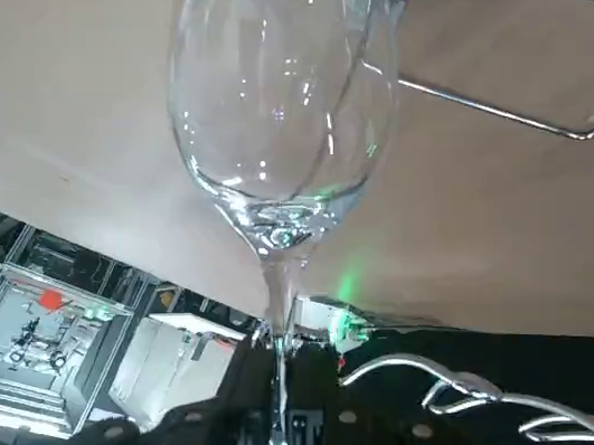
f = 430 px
Prompt: Compare the depth of the surface at (33, 376) and the surface at (443, 333); which is closer to the camera?
Response: surface at (443, 333)

Prompt: Compute the depth difference, the surface at (13, 138) minus the surface at (12, 38). (in centimetres) Round it.
Response: 28

Prompt: Is the surface at (358, 300) nearer than 68 cm to the camera or not?
Response: No.

Prompt: What's the camera-distance offset of the surface at (34, 399) beyond the surface at (35, 20) (centimetres)? Round it.
Response: 442

Prompt: How much distance lies between the surface at (358, 300) and the surface at (443, 333), point to point (centimetres)? Round it.
Response: 25

Prompt: Work out how far the surface at (13, 138) is from the surface at (34, 399). (in centimetres) Round it.
Response: 523

Prompt: How long would a straight line from the surface at (12, 38) to the surface at (35, 20) be (centimetres)? Round it.
Response: 7

